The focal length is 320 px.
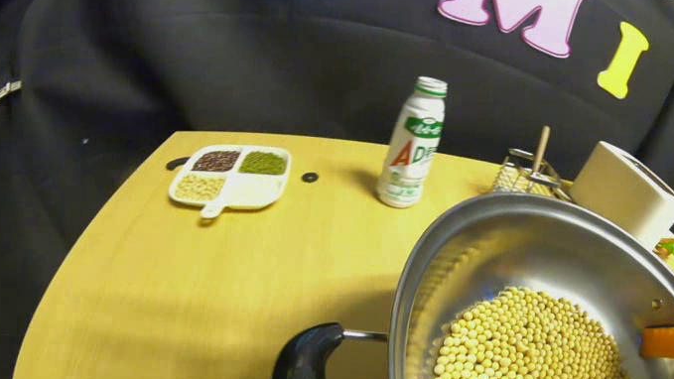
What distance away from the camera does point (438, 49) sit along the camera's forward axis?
1.925 ft

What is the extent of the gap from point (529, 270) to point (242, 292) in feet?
0.864

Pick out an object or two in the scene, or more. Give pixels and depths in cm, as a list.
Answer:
- table (177,301): 26.1 cm
- soybeans (534,365): 15.6 cm
- pot (524,262): 21.4 cm

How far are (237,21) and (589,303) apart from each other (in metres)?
0.708

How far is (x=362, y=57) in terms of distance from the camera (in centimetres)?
59.3

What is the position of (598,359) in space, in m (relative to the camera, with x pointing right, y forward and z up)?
(0.212, 0.155, -0.144)

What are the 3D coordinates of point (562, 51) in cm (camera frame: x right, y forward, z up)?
(52.0, 56.3, 42.4)

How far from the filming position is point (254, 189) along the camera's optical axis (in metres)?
0.412

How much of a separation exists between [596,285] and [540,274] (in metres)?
0.062

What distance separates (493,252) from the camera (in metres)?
0.205

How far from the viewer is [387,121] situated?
670 mm

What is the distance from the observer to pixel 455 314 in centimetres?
19.1

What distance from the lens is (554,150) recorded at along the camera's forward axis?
720 millimetres

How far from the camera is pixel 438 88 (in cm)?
35.7

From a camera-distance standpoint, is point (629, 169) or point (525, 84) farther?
point (525, 84)

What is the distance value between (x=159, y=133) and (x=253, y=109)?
0.211 metres

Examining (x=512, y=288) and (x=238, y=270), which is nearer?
(x=512, y=288)

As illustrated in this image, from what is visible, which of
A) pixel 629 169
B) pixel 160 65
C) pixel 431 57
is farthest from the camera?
pixel 431 57
